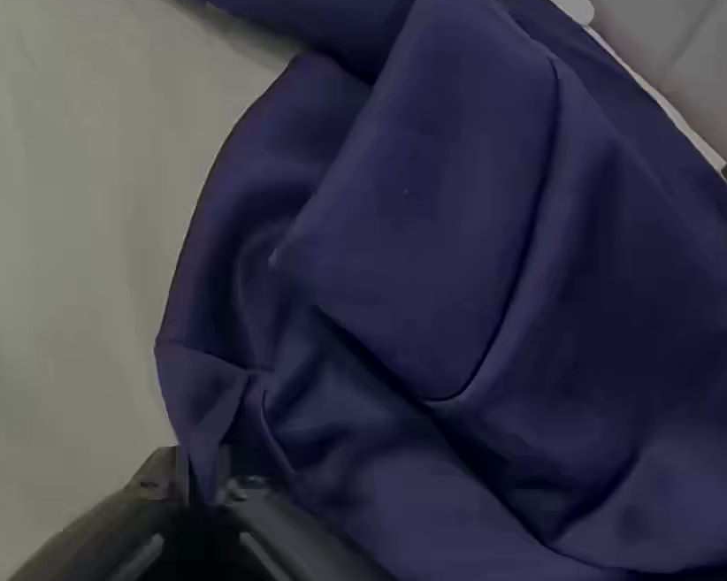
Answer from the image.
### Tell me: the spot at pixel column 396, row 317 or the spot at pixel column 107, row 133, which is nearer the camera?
the spot at pixel column 396, row 317

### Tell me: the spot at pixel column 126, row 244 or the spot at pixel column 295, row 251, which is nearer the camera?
the spot at pixel column 295, row 251

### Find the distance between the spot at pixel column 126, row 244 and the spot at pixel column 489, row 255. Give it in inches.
~3.8 inches

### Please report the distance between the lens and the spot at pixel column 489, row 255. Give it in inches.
~4.7 inches

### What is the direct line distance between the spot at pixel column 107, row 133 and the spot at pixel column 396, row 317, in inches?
~4.4 inches

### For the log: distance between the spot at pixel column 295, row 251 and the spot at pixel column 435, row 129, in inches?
~1.8 inches

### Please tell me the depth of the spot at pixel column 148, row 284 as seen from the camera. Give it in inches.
~5.1 inches

